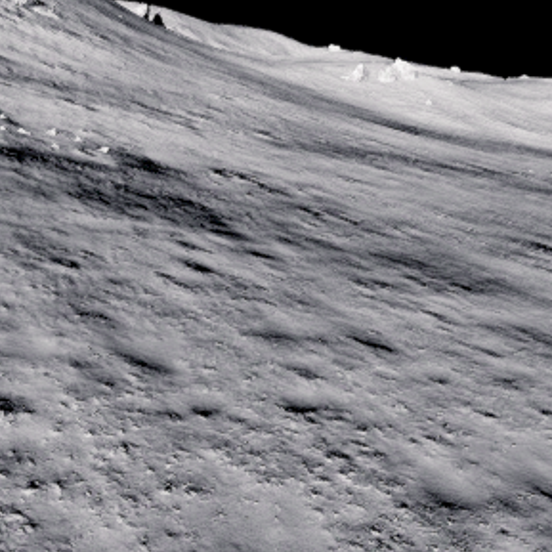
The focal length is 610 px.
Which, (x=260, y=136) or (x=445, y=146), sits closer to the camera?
(x=260, y=136)

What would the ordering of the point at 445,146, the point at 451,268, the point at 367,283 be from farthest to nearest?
the point at 445,146
the point at 451,268
the point at 367,283

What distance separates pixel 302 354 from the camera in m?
9.79

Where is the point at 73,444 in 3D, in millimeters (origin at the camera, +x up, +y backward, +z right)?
(-1858, -6702, -2228)

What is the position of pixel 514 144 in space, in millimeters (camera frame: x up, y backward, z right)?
(13946, -65209, 25409)

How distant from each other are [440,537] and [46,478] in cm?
414

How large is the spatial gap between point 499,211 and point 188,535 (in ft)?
72.4

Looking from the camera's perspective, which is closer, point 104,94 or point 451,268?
point 451,268

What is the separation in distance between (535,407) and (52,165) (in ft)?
47.4

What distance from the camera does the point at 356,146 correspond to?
34.4m

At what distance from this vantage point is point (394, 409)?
28.6 feet

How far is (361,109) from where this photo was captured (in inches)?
2659

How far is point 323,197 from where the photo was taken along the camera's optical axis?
2095 centimetres

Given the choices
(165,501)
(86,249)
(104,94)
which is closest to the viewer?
(165,501)

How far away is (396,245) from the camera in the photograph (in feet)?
55.9

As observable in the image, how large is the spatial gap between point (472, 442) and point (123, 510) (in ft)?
15.8

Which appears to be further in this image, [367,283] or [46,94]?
[46,94]

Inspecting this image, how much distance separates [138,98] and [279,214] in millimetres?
19613

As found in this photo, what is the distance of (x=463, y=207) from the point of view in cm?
2412

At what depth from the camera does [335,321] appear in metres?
11.3

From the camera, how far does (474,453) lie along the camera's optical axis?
806 cm

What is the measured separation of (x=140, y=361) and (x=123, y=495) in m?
2.70

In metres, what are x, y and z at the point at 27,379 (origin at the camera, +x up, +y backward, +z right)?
(-1.31, -7.68, -3.12)
